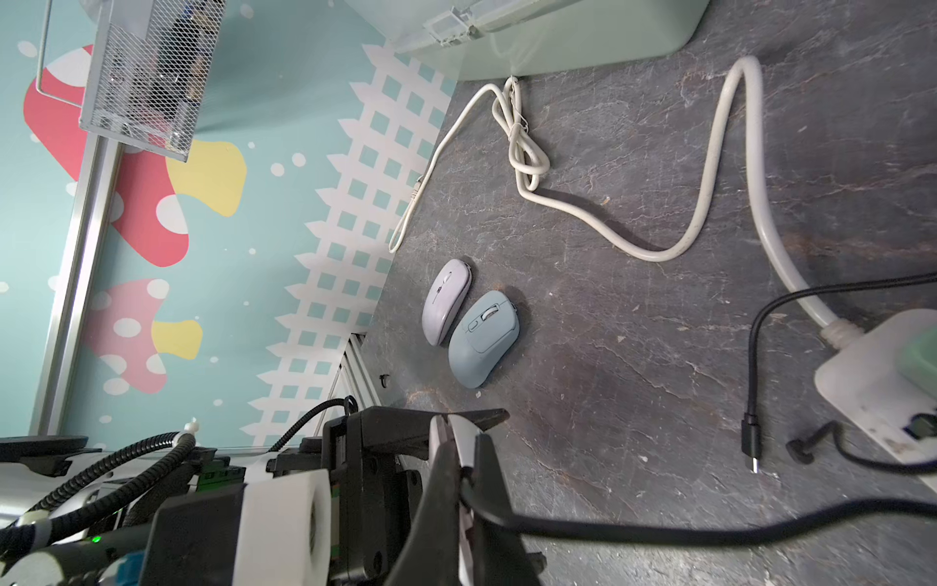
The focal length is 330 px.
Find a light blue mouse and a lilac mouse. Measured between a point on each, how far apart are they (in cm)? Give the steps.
Light blue mouse: at (483, 337), depth: about 33.1 cm
Lilac mouse: at (445, 302), depth: about 41.3 cm
Gap across the image: about 5.1 cm
Depth gap = 41.3 - 33.1 = 8.2 cm
Distance = sqrt(gap across the image^2 + depth gap^2) = sqrt(5.1^2 + 8.2^2) = 9.7 cm
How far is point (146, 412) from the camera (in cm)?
57.4
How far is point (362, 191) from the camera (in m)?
0.63
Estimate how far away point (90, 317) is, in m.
0.50
